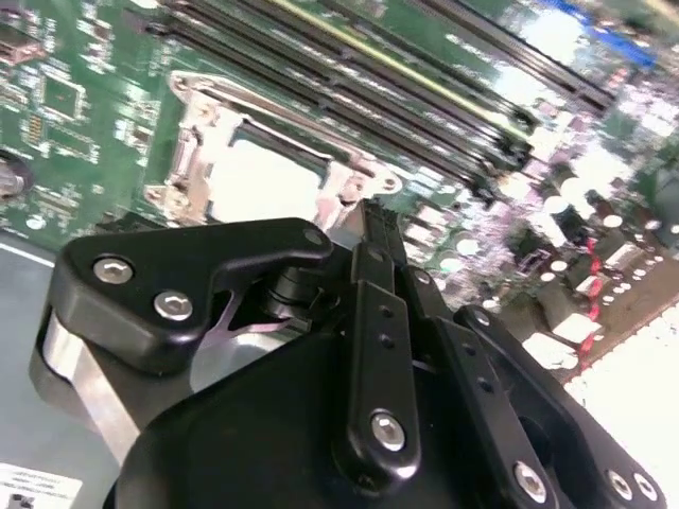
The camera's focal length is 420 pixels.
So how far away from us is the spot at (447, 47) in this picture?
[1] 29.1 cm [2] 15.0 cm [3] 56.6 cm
[2]
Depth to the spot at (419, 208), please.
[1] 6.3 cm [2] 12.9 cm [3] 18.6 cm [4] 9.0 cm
[3]
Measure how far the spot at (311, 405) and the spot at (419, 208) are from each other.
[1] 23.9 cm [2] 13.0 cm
[2]
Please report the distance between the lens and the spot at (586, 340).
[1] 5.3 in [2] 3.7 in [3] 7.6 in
[3]
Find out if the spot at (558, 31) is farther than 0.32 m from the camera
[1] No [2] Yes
[1]
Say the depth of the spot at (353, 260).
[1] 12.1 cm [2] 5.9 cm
[1]
